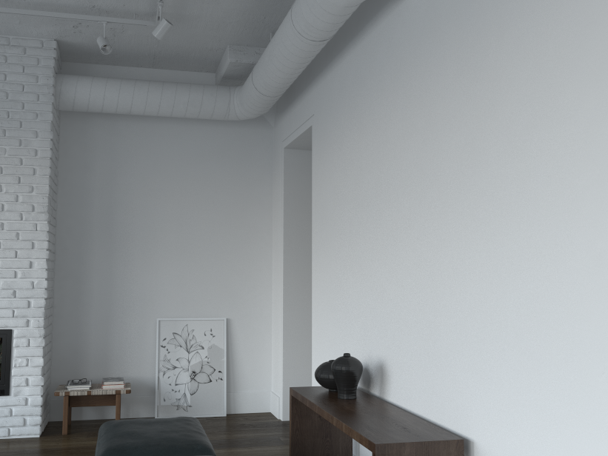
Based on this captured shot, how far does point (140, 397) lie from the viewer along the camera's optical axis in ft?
19.3

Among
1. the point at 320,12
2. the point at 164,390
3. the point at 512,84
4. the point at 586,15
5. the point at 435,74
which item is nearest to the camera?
the point at 586,15

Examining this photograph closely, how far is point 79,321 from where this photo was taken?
5.80m

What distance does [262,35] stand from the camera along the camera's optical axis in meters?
5.33

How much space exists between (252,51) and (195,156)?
118cm

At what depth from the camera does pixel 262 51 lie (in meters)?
5.60

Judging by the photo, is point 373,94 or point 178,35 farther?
point 178,35

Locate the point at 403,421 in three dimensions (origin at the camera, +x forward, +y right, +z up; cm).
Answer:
(297, 44, -87)

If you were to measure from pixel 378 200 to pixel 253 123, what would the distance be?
2925 mm

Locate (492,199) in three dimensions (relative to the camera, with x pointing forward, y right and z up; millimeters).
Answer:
(2581, 730, 111)

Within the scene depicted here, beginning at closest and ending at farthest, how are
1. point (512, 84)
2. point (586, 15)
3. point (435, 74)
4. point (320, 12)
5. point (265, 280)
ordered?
point (586, 15), point (512, 84), point (435, 74), point (320, 12), point (265, 280)

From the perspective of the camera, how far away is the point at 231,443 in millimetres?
4994

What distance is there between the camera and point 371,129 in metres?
3.85

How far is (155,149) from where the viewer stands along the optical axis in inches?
240

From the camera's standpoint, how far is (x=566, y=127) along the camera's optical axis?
7.08 ft

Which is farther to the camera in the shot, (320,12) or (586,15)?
(320,12)

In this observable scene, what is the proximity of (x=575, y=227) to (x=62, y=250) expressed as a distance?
477 cm

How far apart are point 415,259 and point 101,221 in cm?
360

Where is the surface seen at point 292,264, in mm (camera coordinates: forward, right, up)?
(5943, -109, -331)

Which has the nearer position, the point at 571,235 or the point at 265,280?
the point at 571,235

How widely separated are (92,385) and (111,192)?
171 cm

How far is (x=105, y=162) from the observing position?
5960mm

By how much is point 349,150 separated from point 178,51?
88.9 inches
